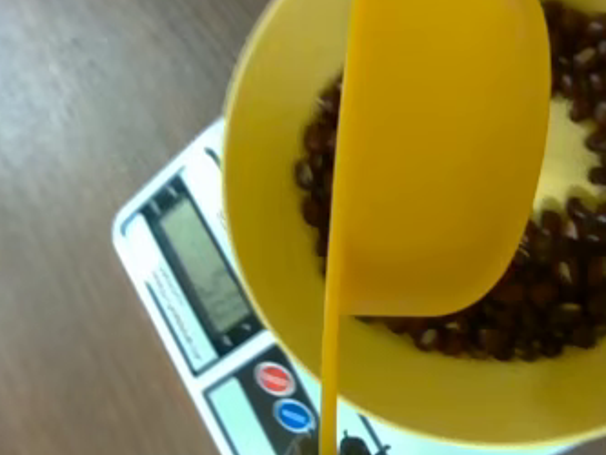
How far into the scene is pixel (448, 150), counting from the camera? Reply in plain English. In this image, the depth of pixel (448, 150) is roughly 9.8 cm.
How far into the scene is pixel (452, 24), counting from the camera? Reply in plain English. In this image, the depth of pixel (452, 24) is roughly 9.9 cm.
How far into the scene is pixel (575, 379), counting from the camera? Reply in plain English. In this image, the depth of pixel (575, 379) is roughly 13.0 cm.
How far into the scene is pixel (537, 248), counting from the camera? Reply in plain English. In this image, the depth of pixel (537, 248) is roughly 14.9 cm.
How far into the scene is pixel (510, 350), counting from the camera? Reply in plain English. In this image, the depth of pixel (510, 350) is roughly 14.7 cm.
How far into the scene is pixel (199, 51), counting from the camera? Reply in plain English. In this image, the depth of pixel (199, 51) is roughly 24.9 cm.
